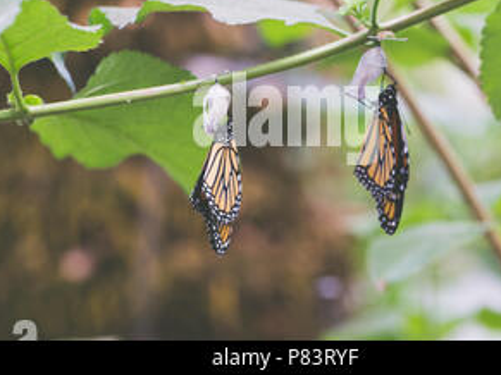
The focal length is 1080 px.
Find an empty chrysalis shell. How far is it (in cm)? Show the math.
Position in the image: (216, 109)
Edges: (210, 135), (219, 85)
Size in the image = √((219 − 210)² + (135 − 85)²) = 51 px
True size ≈ 1.3 cm
Distance = focal length × true size / size in the image = 1080 × 1.3 / 51 = 27.5 cm
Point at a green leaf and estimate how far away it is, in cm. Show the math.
Position in the image: (217, 7)
Edges: (95, 9), (331, 12)
Size in the image = √((331 − 95)² + (12 − 9)²) = 236 px
True size ≈ 6.3 cm
Distance = focal length × true size / size in the image = 1080 × 6.3 / 236 = 28.8 cm
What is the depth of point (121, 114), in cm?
31.7
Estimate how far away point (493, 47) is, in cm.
31.9
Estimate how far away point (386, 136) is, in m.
0.298
